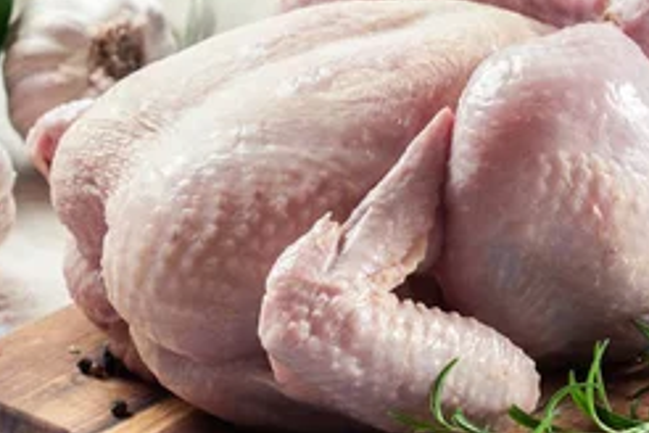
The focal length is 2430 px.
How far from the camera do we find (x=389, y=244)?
1603mm

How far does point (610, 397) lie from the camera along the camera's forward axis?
68.4 inches

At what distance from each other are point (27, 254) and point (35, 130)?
0.35 metres

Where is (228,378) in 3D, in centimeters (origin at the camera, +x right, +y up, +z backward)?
(-7, -11, -167)

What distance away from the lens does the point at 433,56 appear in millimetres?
1721

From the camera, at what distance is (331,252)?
1.57 m

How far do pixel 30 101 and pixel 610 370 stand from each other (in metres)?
0.79

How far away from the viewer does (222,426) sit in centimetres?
172

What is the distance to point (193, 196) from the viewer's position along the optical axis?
1.61 meters

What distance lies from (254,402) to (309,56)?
0.25m

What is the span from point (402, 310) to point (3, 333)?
43 cm

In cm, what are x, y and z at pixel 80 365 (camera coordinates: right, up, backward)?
(-18, -11, -182)

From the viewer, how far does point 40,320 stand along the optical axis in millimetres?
1892

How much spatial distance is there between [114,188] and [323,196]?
0.17 metres

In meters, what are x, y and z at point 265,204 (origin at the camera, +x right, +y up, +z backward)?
(-0.04, 0.01, -1.62)

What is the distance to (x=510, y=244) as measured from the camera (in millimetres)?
1642

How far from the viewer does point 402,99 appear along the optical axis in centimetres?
169

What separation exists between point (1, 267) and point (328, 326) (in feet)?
2.32
